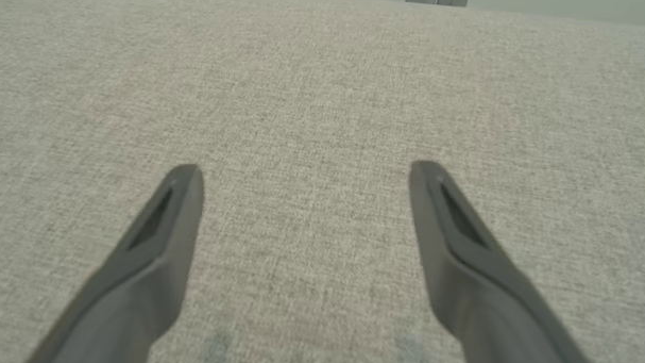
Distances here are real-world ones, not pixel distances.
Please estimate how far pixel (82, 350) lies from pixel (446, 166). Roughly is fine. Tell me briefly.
It's about 0.14 m.
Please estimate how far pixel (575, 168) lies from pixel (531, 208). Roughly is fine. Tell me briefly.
It's about 0.03 m.
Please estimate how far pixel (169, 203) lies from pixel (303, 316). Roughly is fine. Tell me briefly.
It's about 0.06 m.
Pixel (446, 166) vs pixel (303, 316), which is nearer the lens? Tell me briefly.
It looks like pixel (303, 316) is nearer.
